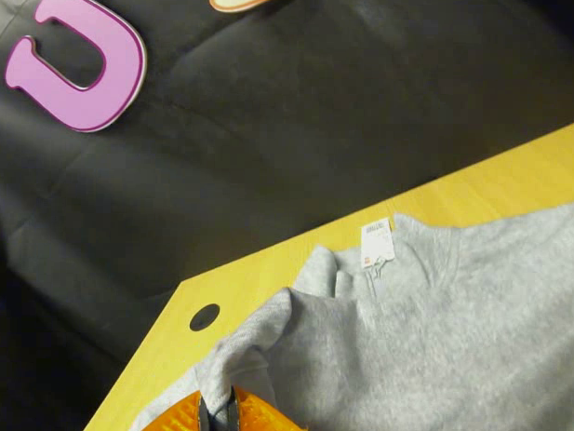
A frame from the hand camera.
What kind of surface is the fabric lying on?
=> A yellowish, wood-look tabletop
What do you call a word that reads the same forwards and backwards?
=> A palindrome
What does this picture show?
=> It shows a grey piece of fabric with a white tag on a light wooden surface, with orange gripper fingers reaching towards it in front of a dark backdrop.
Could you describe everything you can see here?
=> A grey piece of clothing or fabric with a white tag lies on a yellowish wooden surface that has a dark round spot near one corner. Behind it is a dark backdrop with a pinkish-purple U-shaped letter and part of another, orange-edged shape. Orange gripper fingers show at the bottom edge.
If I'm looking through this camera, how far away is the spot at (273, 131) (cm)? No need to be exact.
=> About 40 cm.
